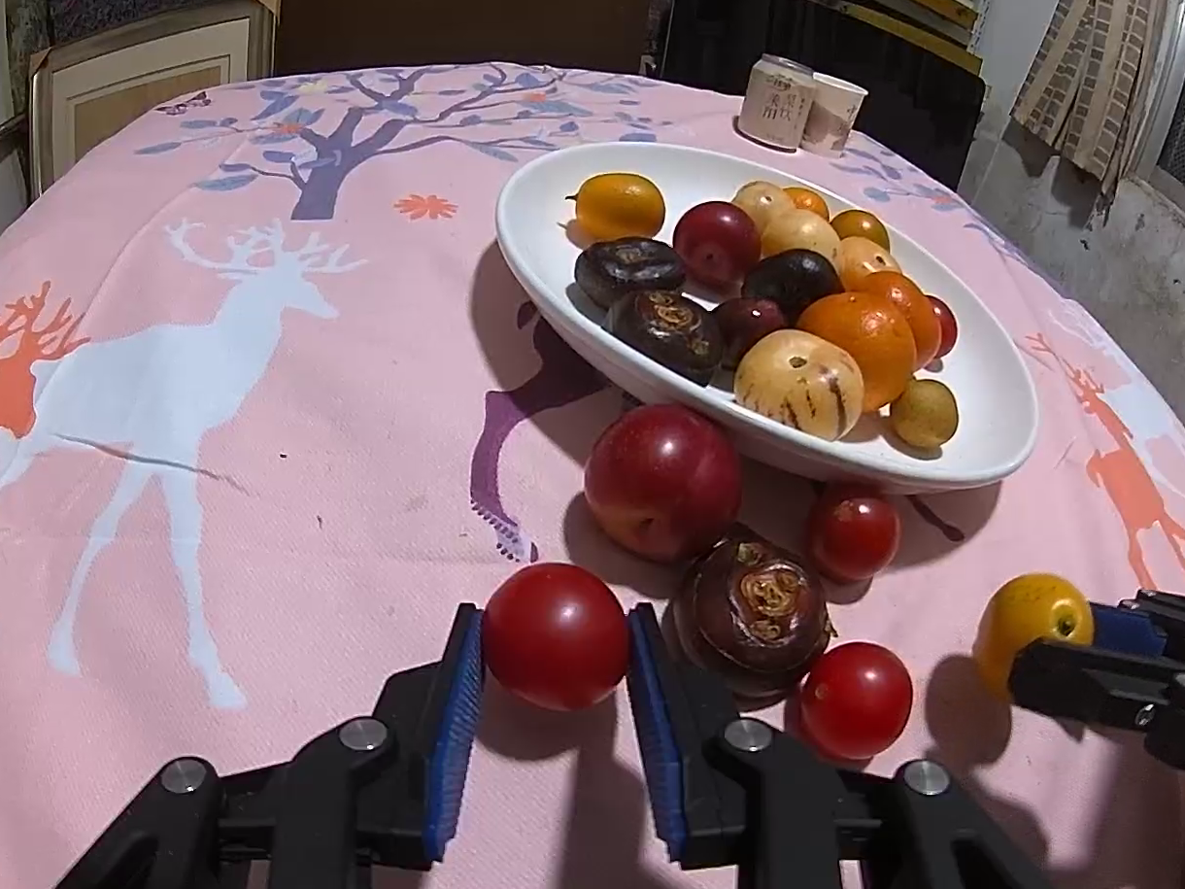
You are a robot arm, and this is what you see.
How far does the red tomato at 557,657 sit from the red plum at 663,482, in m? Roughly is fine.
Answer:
Just about 0.05 meters.
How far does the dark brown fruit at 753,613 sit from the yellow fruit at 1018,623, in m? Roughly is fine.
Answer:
Just about 0.07 meters.
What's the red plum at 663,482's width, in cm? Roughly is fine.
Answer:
It's about 4 centimeters across.
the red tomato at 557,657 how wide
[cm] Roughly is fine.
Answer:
3 centimeters wide.
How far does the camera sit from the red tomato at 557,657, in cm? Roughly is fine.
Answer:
11 centimeters or so.
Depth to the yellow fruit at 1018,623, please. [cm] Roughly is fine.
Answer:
It's 11 centimeters away.
